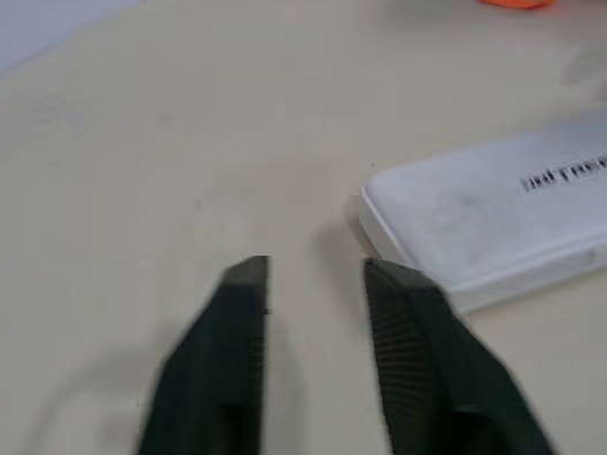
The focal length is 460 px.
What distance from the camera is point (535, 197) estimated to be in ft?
0.582

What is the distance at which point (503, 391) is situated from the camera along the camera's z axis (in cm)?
6.2

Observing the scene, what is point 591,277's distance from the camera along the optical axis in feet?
0.596

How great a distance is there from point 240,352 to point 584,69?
1.052ft

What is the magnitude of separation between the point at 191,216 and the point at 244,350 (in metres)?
0.180

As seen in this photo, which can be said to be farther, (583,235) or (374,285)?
(583,235)

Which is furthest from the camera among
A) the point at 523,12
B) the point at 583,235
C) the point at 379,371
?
the point at 523,12

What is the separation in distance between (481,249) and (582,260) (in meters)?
0.039

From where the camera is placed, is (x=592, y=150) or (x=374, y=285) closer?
(x=374, y=285)

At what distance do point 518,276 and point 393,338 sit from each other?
10.2 cm

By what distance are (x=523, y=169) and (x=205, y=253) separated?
14.5 centimetres

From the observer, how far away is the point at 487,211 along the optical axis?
0.174 m

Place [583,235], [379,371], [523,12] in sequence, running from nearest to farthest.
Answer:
[379,371] < [583,235] < [523,12]

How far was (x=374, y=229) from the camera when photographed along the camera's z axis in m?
0.187

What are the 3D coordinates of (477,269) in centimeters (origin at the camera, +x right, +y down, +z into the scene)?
(6.0, 1.5, 15.8)

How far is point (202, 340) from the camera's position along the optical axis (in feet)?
0.220

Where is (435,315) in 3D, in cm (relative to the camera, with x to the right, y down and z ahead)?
(2.1, 1.4, 7.1)

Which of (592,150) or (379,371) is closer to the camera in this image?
(379,371)

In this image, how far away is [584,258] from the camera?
168 mm

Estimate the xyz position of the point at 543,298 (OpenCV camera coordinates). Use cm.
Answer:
(9.3, 2.8, 17.7)

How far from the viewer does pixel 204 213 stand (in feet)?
0.776

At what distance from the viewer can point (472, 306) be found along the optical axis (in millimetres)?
164

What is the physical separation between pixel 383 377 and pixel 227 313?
34 mm
